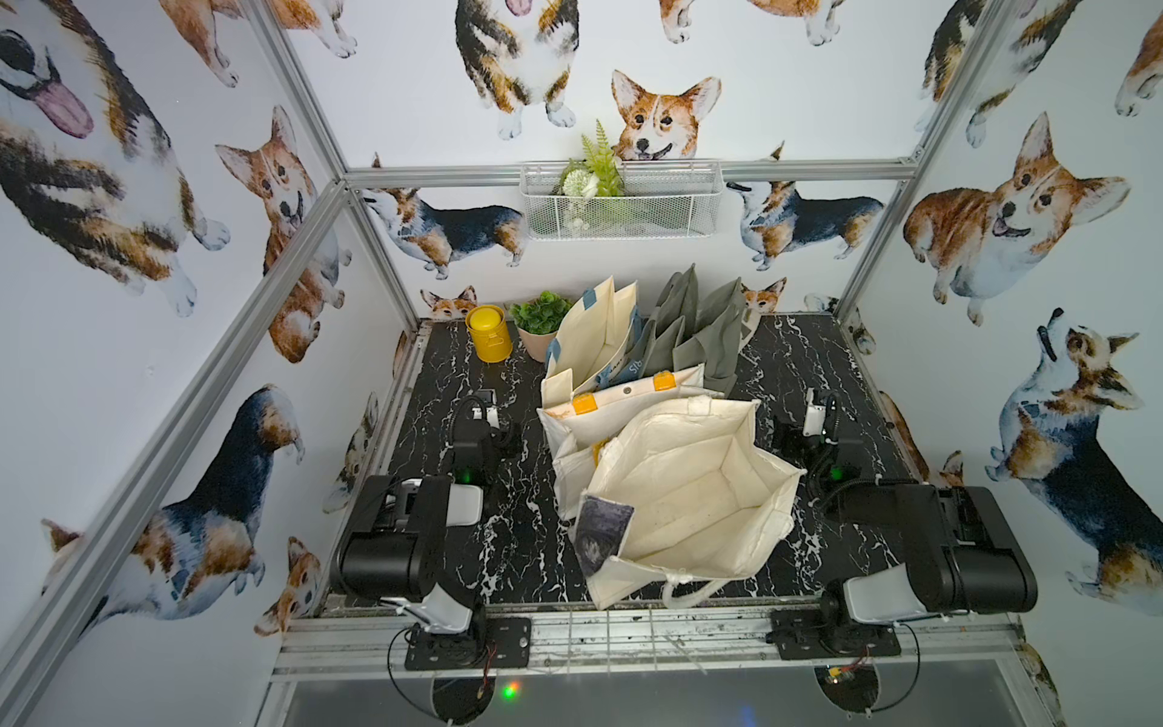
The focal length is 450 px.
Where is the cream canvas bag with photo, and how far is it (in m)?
(689, 498), 0.910 m
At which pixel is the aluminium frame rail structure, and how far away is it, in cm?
(665, 642), 76.5 cm
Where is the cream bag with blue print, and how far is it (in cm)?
(599, 334), 109.4 cm
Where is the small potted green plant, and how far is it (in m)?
(537, 319), 1.046 m
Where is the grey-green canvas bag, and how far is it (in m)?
(710, 328), 0.821 m
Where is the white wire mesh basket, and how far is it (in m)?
(576, 200), 0.856 m
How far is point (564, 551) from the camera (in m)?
0.85
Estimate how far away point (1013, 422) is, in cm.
76.2
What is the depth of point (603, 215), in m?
0.89
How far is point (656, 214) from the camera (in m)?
0.89
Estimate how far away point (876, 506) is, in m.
0.60
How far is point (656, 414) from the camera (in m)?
0.74
